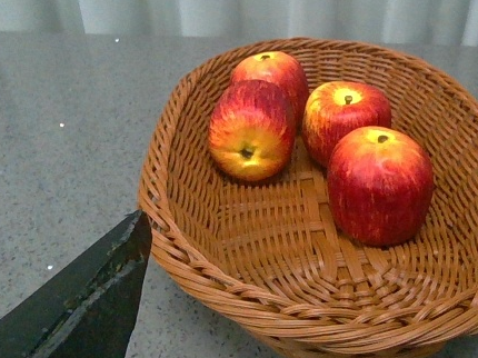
gap fingertips the red-yellow streaked apple at (340, 107) (inches): 9.1
the red-and-yellow apple at (380, 170) depth (from camera) (inches): 10.2
the red-and-yellow apple at (380, 170) lateral side: right
